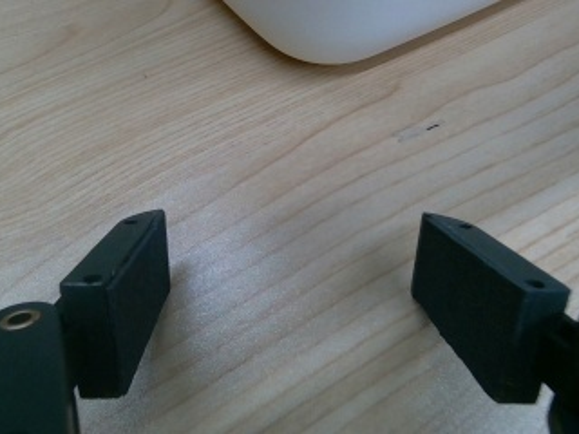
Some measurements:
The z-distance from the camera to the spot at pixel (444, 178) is 0.130 metres.
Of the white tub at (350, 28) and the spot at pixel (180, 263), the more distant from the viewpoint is the white tub at (350, 28).
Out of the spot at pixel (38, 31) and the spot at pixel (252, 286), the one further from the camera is the spot at pixel (38, 31).
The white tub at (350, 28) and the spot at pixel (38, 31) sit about 0.123 metres from each other.
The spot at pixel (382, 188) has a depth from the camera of 0.126 metres.
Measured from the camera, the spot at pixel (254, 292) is 0.106 metres away.
